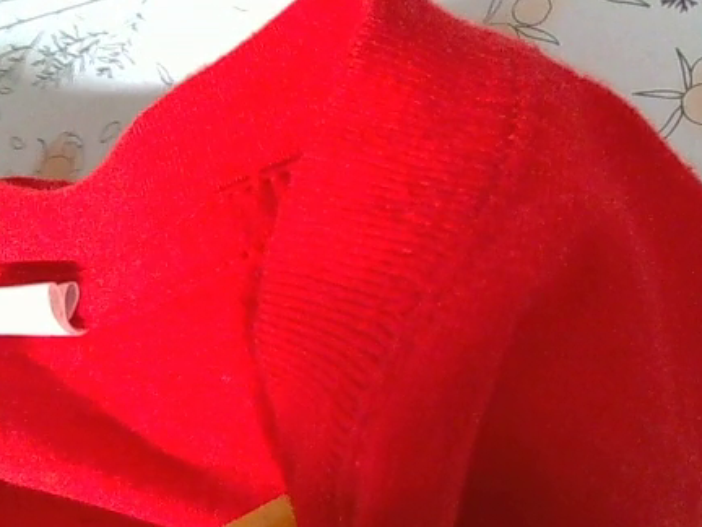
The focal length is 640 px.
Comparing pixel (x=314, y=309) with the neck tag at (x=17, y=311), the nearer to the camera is pixel (x=314, y=309).
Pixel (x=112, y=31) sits 195 mm from the camera.
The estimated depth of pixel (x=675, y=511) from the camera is 68 mm.
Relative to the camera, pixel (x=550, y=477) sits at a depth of 64 mm.
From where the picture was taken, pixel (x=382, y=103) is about 62 mm away.
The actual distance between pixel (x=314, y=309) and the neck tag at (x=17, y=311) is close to 82 mm.
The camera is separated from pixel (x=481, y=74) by 64 mm.
